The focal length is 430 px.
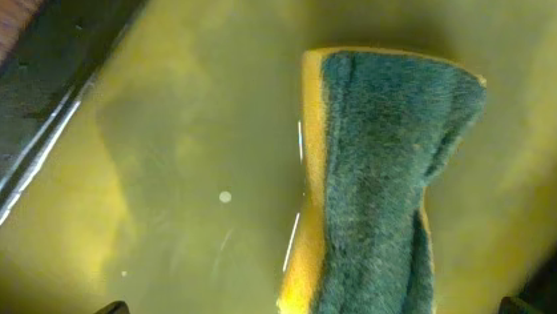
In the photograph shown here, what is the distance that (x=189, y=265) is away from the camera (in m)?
0.152

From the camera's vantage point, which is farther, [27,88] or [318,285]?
[318,285]

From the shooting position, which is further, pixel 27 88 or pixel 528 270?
pixel 528 270

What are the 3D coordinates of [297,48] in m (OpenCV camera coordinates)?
(0.006, -0.035, 0.139)

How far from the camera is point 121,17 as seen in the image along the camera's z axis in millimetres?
130

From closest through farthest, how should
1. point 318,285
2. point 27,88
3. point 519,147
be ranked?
point 27,88 → point 318,285 → point 519,147

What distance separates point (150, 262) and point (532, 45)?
15.2 centimetres

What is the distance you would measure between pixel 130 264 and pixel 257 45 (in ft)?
0.276

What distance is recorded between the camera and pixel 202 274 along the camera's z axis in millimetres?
153

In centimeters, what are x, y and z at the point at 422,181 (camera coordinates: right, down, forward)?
(4.3, 0.7, 12.6)

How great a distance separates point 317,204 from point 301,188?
0.021 metres

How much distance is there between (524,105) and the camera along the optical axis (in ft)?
0.489

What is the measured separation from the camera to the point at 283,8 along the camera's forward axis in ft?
0.448

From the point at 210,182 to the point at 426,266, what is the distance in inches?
2.94

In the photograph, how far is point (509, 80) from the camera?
0.482 feet

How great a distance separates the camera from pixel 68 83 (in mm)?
128

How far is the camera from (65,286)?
0.492 feet

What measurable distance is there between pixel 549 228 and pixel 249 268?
118 millimetres

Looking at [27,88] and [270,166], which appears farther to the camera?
[270,166]

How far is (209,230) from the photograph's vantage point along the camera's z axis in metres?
0.150

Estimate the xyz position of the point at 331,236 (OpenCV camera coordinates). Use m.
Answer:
(0.016, 0.023, 0.127)

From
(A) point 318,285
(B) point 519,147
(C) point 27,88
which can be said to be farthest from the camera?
(B) point 519,147
